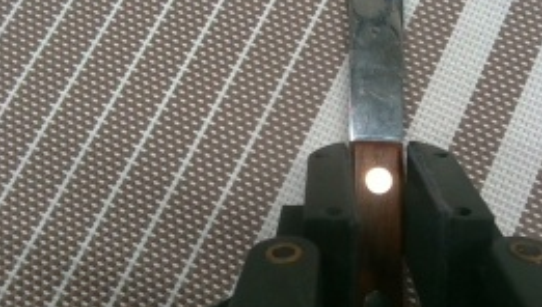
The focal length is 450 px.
The knife at (374, 63) has a depth from the camera of 0.093 meters.
Seen from the camera, the spot at pixel (73, 254) lies at a depth of 0.116 meters.
From where the picture was taken, the spot at pixel (401, 40) is about 0.096 meters away.
The estimated depth of the spot at pixel (173, 67) from the camera is 0.121 meters.
